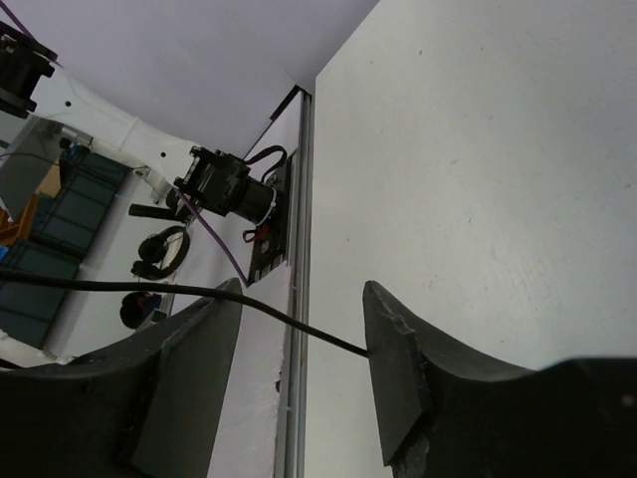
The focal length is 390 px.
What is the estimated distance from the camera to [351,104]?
55.6cm

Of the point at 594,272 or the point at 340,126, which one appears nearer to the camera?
the point at 594,272

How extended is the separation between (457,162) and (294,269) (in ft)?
0.813

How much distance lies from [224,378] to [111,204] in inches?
75.85

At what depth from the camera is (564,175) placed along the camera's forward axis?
0.244 m

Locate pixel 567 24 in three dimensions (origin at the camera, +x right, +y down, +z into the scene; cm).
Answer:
(18.9, -16.7, 29.3)

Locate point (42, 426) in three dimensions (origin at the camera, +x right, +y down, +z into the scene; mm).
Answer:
(-34, 22, 47)

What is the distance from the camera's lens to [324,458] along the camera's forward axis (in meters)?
0.312

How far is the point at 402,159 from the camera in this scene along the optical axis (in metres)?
0.397

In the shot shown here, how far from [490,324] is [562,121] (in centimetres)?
14.6

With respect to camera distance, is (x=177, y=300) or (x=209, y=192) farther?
(x=177, y=300)

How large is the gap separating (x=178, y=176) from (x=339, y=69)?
33.1cm

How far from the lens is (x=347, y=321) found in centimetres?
36.1

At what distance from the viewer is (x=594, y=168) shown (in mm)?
230

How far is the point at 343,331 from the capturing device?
1.184ft

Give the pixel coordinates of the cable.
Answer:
(298, 321)

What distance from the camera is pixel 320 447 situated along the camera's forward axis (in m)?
0.321

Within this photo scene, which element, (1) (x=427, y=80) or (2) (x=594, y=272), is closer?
(2) (x=594, y=272)
